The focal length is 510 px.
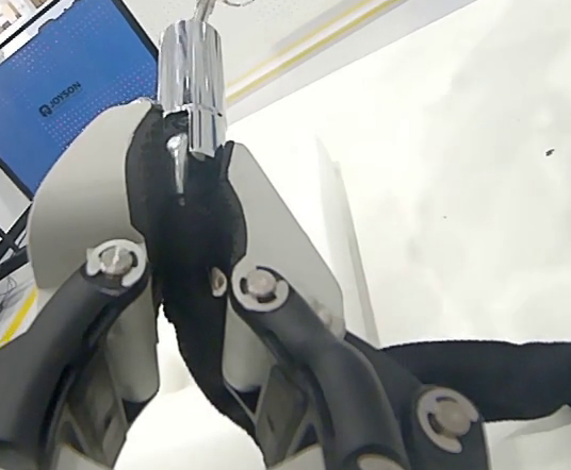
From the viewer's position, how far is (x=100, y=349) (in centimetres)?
8.4

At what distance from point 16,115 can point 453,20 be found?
3525mm

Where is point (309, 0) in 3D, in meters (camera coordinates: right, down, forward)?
(0.163, -1.418, 3.001)

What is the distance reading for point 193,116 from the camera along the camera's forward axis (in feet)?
0.405

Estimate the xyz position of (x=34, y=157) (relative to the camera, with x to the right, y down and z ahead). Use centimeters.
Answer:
(-188.0, -55.8, 357.8)

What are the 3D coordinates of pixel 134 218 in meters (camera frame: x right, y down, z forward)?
(-0.032, -0.003, 0.107)

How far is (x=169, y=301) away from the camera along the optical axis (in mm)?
116

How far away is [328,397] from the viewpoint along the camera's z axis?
0.256 ft

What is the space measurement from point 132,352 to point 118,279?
0.046ft

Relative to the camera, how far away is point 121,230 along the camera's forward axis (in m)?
0.105

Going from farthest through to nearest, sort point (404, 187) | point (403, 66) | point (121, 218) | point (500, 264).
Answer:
point (403, 66)
point (404, 187)
point (500, 264)
point (121, 218)

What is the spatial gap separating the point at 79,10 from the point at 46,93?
671mm

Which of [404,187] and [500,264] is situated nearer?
[500,264]

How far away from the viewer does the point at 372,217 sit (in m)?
0.410

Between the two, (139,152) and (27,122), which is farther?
(27,122)

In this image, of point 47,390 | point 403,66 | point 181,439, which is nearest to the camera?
point 47,390

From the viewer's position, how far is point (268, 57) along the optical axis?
10.538ft

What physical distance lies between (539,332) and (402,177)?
0.186m

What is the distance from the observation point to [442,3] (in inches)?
93.34

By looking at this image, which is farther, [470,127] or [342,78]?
[342,78]

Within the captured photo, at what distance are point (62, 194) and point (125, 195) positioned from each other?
0.047ft

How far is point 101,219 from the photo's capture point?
10.5 centimetres

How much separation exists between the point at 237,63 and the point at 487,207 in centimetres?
309.5
